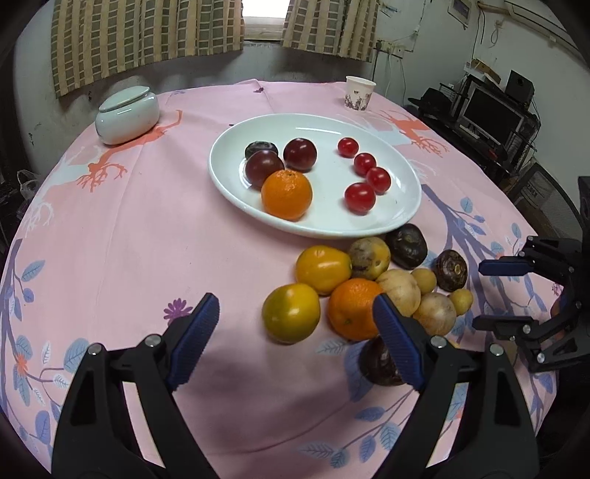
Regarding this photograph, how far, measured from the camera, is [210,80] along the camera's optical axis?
2.677 ft

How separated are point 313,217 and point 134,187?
8.66 inches

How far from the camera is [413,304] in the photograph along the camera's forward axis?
15.0cm

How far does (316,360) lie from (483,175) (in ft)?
1.72

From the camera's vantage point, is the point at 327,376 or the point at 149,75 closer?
the point at 327,376

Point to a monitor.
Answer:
(490,111)

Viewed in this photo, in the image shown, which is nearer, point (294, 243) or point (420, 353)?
point (420, 353)

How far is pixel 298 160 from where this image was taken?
0.25 m

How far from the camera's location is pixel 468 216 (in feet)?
0.91

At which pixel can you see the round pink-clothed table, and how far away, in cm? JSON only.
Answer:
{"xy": [111, 228], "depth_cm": 18.2}

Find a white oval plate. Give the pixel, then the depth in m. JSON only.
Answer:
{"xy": [402, 177], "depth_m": 0.272}

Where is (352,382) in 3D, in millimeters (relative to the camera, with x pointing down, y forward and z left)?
(105, 132, -41)

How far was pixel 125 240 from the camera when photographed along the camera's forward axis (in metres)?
0.18

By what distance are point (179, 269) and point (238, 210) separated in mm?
83

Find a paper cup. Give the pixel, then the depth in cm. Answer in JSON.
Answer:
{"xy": [360, 92], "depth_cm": 42.8}

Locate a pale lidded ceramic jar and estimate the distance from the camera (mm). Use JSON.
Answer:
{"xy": [127, 114], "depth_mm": 270}

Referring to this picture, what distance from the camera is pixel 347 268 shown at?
0.537 feet

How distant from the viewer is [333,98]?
0.51 meters

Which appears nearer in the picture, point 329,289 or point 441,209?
point 329,289

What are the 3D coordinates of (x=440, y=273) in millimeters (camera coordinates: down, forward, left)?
(39, 188, -143)

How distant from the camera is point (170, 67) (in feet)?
2.25

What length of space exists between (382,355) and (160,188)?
27.5 cm
